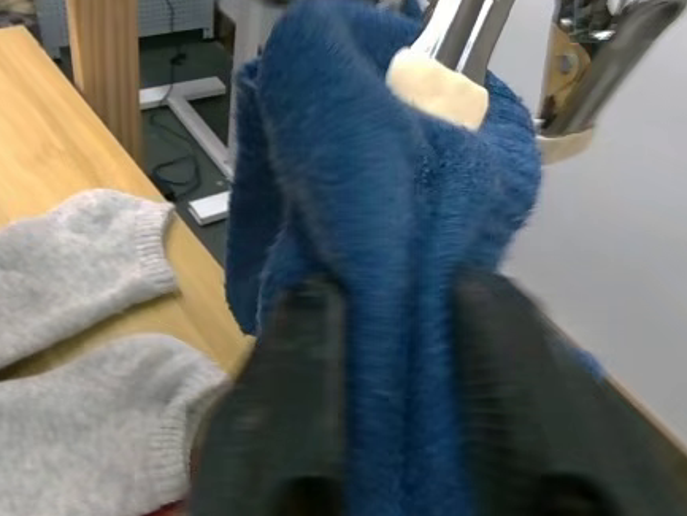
camera to the spot at pixel (498, 385) longer than camera to the spot at pixel (134, 407)? (yes/no)
no
How much distance separates the camera from the spot at pixel (318, 319)?
It's roughly 8.1 centimeters from the lens.
What's the z-distance of the spot at pixel (335, 250) from the camera?
9.2 centimeters.
Depth reading at the spot at pixel (308, 251)?
9.9 centimeters or so.
Which would the camera see as farther away: the spot at pixel (91, 311) or the spot at pixel (16, 121)?
The more distant is the spot at pixel (16, 121).
